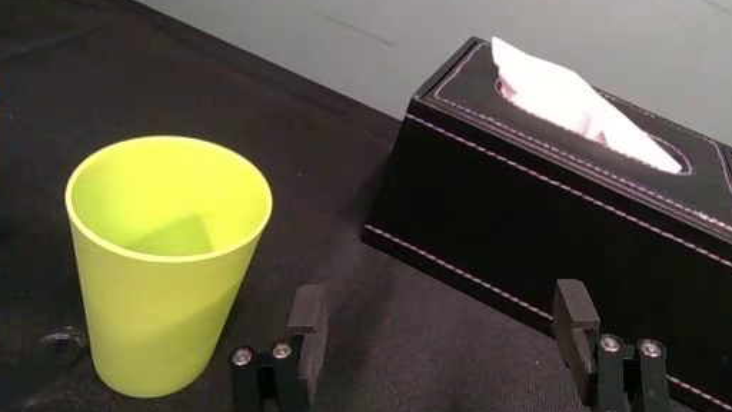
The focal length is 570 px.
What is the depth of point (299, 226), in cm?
31.2
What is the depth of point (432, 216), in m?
0.29
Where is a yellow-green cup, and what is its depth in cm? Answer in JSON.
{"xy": [167, 261], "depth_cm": 16.1}
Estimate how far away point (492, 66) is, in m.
0.34
